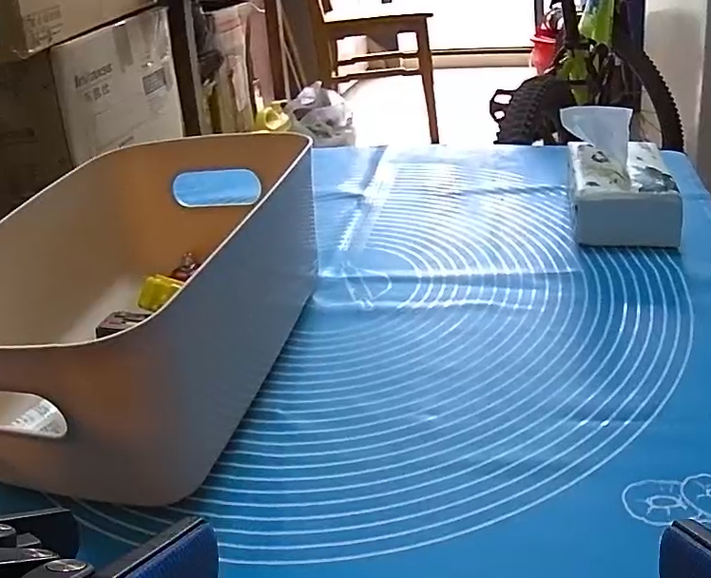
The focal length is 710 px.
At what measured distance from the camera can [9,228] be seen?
1.544 ft

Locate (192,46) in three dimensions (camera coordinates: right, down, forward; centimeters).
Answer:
(-37.3, -54.4, 150.5)

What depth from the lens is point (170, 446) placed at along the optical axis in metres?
0.343

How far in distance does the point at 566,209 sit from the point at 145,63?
1.010 meters

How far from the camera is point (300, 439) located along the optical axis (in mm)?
406

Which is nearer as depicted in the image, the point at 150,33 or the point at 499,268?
the point at 499,268

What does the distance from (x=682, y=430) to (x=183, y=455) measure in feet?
0.904

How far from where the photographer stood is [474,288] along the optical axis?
533mm

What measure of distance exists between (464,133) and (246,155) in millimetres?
1926

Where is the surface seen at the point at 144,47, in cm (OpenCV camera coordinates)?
(-43.1, -48.7, 133.1)

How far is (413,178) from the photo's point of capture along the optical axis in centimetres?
75.1

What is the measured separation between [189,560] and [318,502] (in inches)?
9.89

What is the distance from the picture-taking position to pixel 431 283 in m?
0.549

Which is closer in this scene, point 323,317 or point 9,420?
point 9,420

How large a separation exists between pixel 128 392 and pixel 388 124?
2240mm

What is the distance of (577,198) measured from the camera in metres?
0.556

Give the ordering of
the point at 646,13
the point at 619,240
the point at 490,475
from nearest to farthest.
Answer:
1. the point at 490,475
2. the point at 619,240
3. the point at 646,13

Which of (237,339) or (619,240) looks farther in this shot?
(619,240)

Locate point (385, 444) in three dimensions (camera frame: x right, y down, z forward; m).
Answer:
(0.016, 0.087, 0.394)

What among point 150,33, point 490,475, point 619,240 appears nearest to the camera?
point 490,475

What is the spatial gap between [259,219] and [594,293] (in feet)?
0.842

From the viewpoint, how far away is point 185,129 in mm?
1564

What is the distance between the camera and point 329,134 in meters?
2.061
